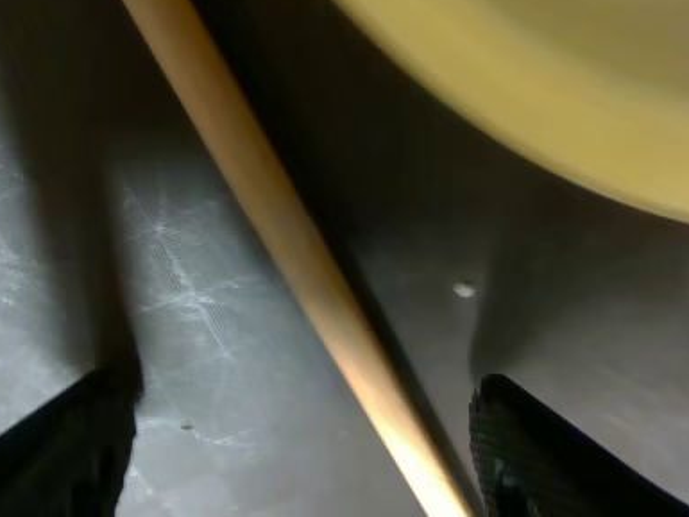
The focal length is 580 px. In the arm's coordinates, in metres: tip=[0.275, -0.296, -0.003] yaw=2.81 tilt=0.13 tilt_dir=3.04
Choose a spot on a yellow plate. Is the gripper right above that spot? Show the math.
Yellow plate: pixel (623, 9)
Spot straight below the gripper: (293, 393)
Error right in the picture ~ 0.042 m
Error up in the picture ~ 0.061 m
Picture right, in the arm's axes = (cos(yaw), sin(yaw)) = (cos(2.81), sin(2.81)) = (-0.946, 0.326)
Picture up, in the arm's axes = (-sin(yaw), cos(yaw)) = (-0.326, -0.946)
Move = error right * picture right + error up * picture up = 0.042 * (-0.946, 0.326) + 0.061 * (-0.326, -0.946) = (-0.060, -0.044) m
Goal = tip + move = (0.275, -0.296) + (-0.060, -0.044) = (0.215, -0.340) m
Distance to move = sqrt((-0.060)**2 + (-0.044)**2) = 0.074 m
Lined up (within 0.02 m)? 0.074 >= 0.02, so no
